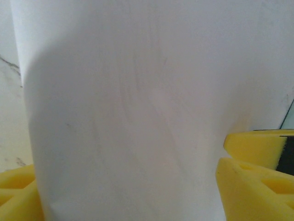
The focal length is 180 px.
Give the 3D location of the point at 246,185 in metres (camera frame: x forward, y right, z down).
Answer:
(0.067, 0.038, 0.028)

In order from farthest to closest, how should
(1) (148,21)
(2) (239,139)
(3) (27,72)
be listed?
(2) (239,139) > (1) (148,21) > (3) (27,72)

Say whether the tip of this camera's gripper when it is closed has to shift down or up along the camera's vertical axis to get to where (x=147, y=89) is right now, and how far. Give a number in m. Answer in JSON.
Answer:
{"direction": "up", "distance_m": 0.043}

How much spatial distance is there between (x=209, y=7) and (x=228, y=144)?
106 mm

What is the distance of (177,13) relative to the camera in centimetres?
11.7

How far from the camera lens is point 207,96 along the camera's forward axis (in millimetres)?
146

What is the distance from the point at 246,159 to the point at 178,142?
0.05 meters

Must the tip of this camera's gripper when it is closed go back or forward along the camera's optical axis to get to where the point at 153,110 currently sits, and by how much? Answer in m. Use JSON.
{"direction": "forward", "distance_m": 0.025}

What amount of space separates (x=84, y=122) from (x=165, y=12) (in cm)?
8.3

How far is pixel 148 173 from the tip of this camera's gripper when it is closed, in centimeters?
3.6

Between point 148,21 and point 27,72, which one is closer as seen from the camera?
point 27,72

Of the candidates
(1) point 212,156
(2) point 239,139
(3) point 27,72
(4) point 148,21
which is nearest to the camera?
(3) point 27,72

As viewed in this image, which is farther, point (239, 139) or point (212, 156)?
point (212, 156)

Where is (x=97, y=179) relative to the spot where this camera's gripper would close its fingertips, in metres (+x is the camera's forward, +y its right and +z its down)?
(0.010, -0.030, 0.012)

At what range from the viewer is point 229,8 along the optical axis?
14.2 centimetres

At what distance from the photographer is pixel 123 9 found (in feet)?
0.33

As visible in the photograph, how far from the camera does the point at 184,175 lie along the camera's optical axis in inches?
5.87

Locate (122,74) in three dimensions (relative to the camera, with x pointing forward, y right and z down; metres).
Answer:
(0.105, -0.014, -0.020)

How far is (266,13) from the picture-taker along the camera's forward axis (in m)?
0.17

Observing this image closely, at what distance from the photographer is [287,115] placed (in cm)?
23.0

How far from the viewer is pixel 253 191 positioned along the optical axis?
0.06 meters

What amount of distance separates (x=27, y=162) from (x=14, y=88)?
0.121 feet

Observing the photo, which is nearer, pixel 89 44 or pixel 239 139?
pixel 89 44

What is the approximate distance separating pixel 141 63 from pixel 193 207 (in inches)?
5.37

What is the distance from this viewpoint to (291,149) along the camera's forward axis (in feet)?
0.36

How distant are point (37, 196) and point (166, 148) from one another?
0.09 m
